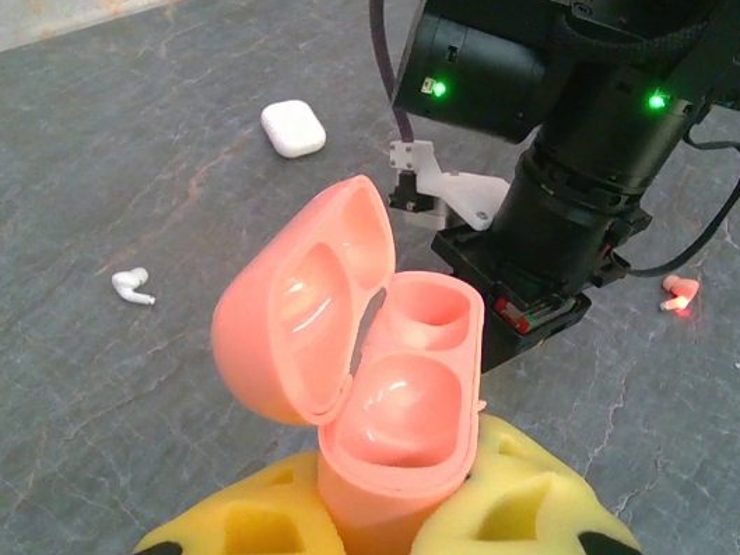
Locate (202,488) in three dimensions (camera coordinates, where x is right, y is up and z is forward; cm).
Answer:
(-9.1, -11.5, 30.1)

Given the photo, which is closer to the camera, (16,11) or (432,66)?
(432,66)

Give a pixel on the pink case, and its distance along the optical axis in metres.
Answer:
(395,407), 0.081 metres

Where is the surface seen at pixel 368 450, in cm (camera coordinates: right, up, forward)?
(0.0, -2.3, 7.5)

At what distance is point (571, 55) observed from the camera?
20.2 centimetres

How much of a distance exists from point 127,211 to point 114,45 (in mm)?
237

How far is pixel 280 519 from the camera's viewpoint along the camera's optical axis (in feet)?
0.230

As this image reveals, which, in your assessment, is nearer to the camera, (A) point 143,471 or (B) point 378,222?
(B) point 378,222

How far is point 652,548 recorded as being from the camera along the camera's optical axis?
0.293 m

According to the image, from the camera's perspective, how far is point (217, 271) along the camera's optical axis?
0.386 m

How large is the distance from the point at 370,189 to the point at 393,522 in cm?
5.9

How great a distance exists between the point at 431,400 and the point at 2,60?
0.616 metres

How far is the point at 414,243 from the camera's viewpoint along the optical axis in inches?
16.07

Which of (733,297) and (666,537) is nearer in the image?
(666,537)

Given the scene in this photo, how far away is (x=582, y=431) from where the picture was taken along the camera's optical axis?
33.0 cm

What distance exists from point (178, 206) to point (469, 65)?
28.4 cm

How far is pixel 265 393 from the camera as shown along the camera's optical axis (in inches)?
2.74

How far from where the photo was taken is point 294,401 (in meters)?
0.069
